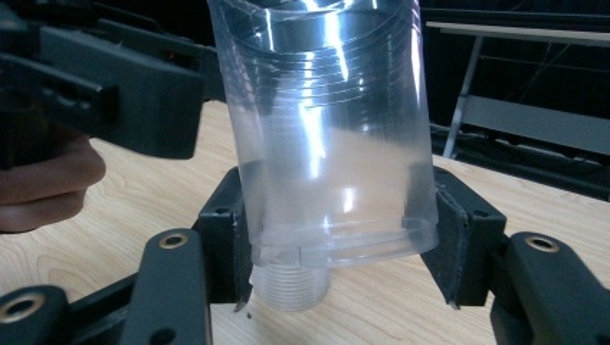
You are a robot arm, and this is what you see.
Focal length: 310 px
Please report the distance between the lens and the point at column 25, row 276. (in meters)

Roughly 0.285 meters.

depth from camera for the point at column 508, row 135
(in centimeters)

Roughly 192.9 centimeters.

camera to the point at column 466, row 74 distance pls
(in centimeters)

Roughly 152.5 centimeters.

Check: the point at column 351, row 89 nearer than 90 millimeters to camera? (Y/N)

Y.

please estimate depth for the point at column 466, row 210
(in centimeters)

Roughly 7.2 centimeters.

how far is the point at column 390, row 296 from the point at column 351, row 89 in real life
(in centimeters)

Roughly 25.5 centimeters.

